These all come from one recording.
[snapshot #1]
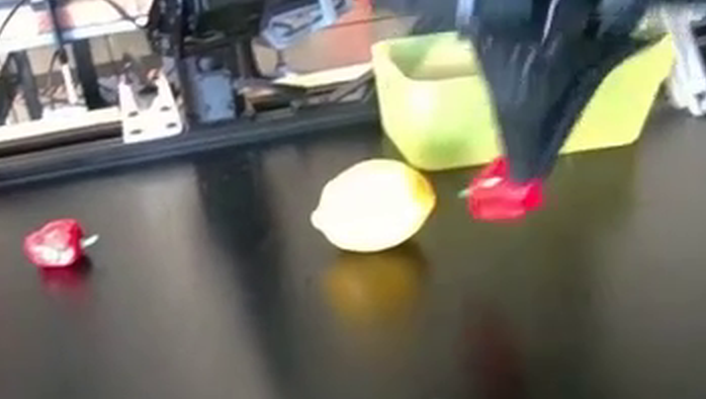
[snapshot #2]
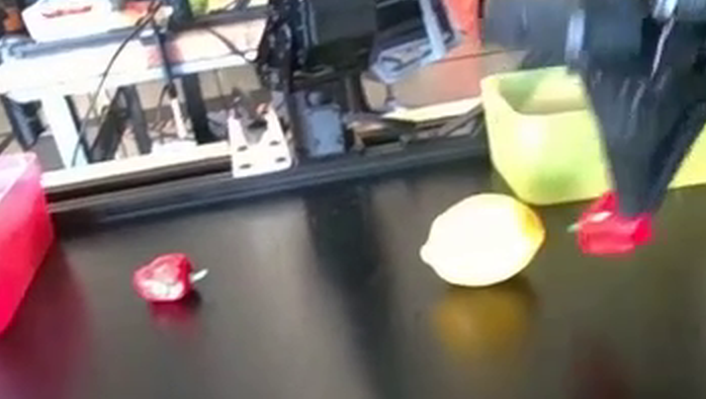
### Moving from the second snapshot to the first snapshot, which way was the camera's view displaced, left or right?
Right.

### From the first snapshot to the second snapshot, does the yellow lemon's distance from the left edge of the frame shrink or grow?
Grow.

